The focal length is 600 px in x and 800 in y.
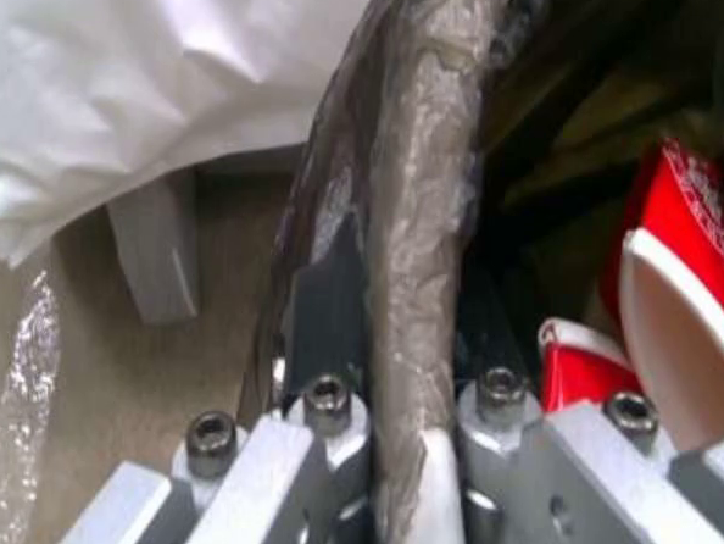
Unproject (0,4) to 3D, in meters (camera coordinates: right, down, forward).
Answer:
(-0.188, -0.105, 0.292)

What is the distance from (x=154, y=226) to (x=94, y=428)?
0.161 meters

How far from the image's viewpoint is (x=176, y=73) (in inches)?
12.31

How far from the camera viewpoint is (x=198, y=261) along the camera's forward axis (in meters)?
0.585

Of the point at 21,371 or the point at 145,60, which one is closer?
the point at 145,60

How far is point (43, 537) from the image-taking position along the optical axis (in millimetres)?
488

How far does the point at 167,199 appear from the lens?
0.476m

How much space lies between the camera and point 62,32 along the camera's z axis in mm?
298

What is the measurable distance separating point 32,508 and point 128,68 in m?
0.338

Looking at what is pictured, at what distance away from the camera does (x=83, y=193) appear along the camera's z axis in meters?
0.345

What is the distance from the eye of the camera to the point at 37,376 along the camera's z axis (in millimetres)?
548

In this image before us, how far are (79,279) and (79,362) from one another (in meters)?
0.072

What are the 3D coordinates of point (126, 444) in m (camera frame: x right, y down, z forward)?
(-0.210, 0.115, 0.524)

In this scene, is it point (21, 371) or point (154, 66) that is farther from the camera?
point (21, 371)

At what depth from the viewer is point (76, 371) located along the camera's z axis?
0.552m

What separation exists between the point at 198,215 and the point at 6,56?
317 mm

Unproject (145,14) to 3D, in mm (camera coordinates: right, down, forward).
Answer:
(-112, -100, 296)

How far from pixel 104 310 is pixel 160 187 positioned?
0.558 ft

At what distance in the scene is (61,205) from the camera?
0.348m

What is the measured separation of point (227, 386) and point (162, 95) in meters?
0.274
